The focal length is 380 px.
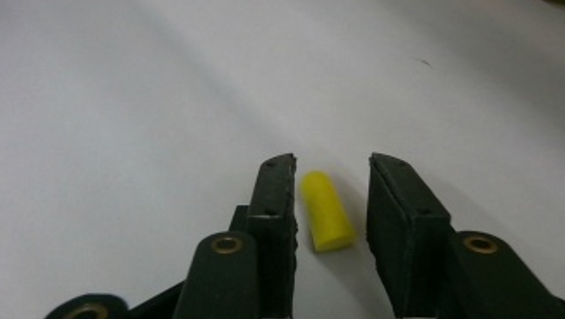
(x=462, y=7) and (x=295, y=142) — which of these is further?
(x=462, y=7)

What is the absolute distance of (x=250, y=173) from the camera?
0.408ft

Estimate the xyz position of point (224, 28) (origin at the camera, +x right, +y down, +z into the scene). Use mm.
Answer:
(-24, -54, 156)

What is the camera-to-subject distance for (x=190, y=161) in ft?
0.422

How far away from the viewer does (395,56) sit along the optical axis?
14.2 centimetres

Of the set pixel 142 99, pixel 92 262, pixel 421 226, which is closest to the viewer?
pixel 421 226

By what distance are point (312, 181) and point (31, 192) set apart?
94 millimetres

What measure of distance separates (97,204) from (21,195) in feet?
0.090

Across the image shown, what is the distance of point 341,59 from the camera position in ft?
0.469

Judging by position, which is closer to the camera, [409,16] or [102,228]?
[102,228]

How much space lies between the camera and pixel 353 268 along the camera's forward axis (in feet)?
0.352

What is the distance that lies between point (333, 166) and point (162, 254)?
0.196 feet

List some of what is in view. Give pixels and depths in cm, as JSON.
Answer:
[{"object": "small yellow foam earplug", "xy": [326, 212], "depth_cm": 10.6}]

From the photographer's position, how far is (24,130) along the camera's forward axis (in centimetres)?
14.1

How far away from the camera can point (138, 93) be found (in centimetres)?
14.4

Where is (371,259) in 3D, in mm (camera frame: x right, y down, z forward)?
(26, 29, 108)

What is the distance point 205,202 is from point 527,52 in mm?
131

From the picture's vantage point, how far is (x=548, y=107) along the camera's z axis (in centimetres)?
12.6
